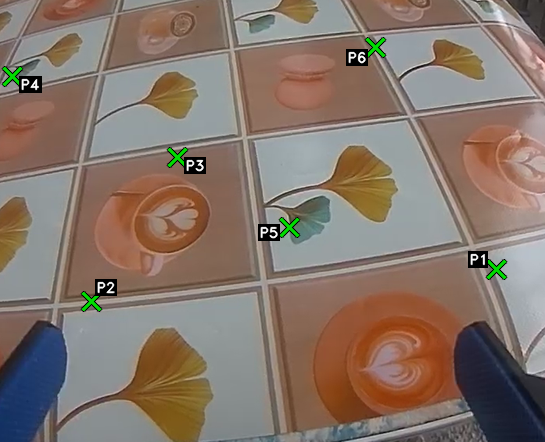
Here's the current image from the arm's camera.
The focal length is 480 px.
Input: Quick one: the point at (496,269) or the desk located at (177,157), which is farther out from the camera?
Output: The desk located at (177,157).
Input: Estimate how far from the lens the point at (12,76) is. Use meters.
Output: Approx. 0.347 m.
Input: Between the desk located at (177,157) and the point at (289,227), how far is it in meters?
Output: Approx. 0.083 m.
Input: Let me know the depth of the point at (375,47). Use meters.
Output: Approx. 0.319 m.
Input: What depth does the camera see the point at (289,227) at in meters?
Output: Approx. 0.231 m.
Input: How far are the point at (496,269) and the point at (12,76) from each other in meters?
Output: Approx. 0.377 m.
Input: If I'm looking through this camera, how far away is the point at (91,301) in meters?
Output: Approx. 0.212 m.
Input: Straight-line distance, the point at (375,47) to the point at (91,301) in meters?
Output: Approx. 0.249 m.
